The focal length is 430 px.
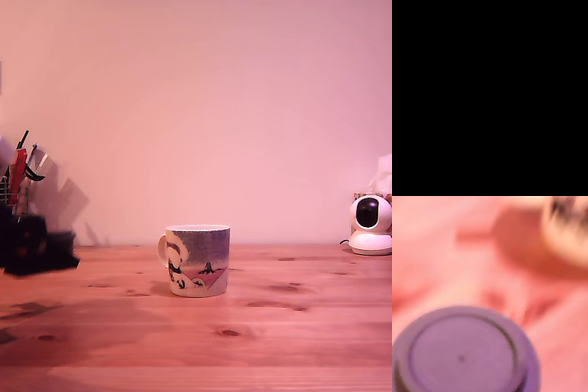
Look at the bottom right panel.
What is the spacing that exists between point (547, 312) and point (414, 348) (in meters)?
0.123

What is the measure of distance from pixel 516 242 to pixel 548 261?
2.3 centimetres

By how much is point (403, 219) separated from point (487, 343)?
0.184m

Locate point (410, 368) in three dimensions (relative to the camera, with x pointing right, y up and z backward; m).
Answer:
(-0.017, -0.016, -0.091)

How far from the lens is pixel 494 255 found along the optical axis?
24.0 cm

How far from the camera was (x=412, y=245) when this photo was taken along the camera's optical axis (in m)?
0.244

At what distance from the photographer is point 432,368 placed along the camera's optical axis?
0.091 meters

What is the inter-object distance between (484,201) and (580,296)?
0.319 ft

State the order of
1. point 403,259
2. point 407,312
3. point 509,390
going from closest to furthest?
point 509,390 < point 407,312 < point 403,259

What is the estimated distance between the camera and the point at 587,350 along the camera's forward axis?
0.195 m

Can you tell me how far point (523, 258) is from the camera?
23.8 centimetres

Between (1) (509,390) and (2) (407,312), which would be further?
(2) (407,312)

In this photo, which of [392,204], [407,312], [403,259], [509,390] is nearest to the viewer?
[509,390]

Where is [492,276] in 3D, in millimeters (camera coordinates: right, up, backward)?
(1, 10, -227)

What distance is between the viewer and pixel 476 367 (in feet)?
0.300

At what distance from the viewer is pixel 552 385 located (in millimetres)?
181

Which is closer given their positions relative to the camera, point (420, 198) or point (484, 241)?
point (484, 241)

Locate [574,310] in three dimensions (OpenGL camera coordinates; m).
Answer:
(0.040, -0.008, -0.212)

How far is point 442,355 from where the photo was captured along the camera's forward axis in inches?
3.69

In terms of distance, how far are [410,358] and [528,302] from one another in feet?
0.417

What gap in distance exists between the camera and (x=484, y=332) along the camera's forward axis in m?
0.098

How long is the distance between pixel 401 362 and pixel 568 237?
157mm
